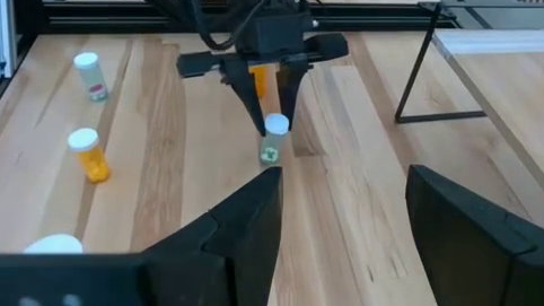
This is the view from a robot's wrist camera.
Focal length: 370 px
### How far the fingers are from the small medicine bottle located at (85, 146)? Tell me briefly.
The small medicine bottle located at (85, 146) is located 341 mm from the end effector's fingertips.

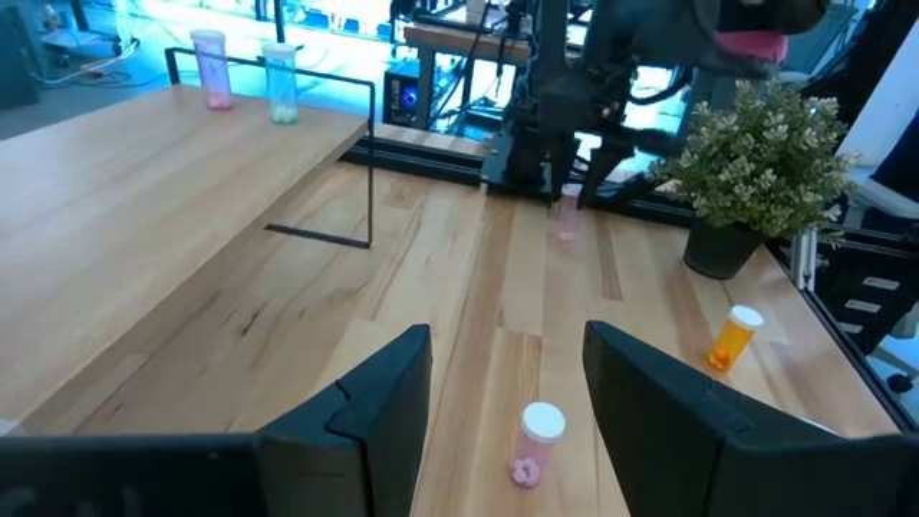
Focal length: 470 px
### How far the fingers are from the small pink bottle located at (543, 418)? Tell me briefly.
The small pink bottle located at (543, 418) is located 199 mm from the end effector's fingertips.

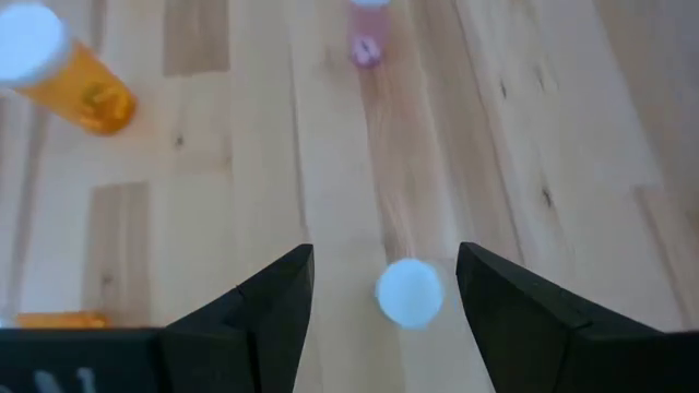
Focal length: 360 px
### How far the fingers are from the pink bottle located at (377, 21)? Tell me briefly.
The pink bottle located at (377, 21) is located 154 mm from the end effector's fingertips.

